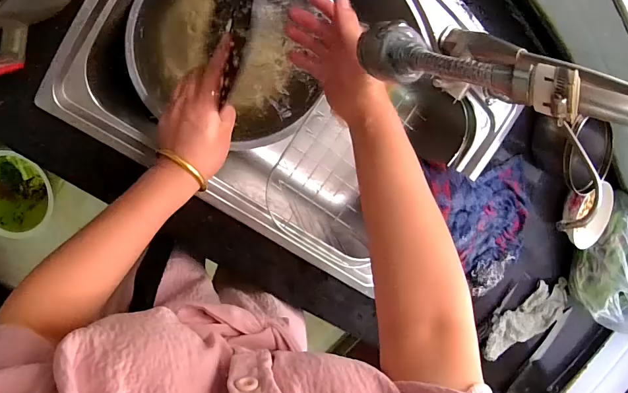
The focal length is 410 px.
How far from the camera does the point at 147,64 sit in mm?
512

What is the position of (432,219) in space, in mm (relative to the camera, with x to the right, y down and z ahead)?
(109, 19, 356)

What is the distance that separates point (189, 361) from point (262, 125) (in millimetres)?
411

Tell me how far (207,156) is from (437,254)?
0.777 feet

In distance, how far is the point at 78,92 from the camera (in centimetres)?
40.8

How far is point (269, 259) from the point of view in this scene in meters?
0.59

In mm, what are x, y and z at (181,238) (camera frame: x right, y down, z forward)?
(-191, 60, 563)

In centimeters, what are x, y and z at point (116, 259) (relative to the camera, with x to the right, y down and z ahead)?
(-17.7, 5.7, 33.3)

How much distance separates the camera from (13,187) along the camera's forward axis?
3.048 feet

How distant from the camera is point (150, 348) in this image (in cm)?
23.0

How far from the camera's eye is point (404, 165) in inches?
14.60

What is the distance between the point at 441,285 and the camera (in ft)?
1.09

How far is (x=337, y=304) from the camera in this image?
0.63m

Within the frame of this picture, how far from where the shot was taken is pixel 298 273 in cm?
60.3
